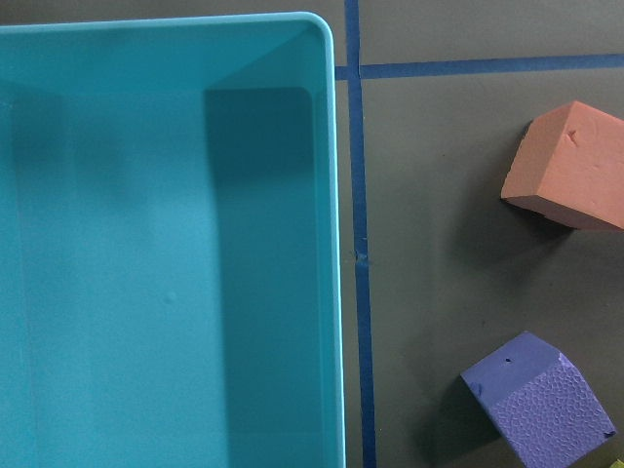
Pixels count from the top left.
Q: So how far away from us is the surface at <272, 183> in this picture? Tell me briefly.
A: About 33.8 centimeters from the camera.
Q: distance camera the surface at <370, 170>
Tell me briefly.
A: Roughly 33.8 centimeters.
Q: What's the depth to the surface at <316, 262>? Tell me briefly.
A: 34.2 centimeters or so.
Q: Please tell me the depth of the surface at <133, 35> as seen from the camera. Tell me briefly.
A: 24.8 centimeters.
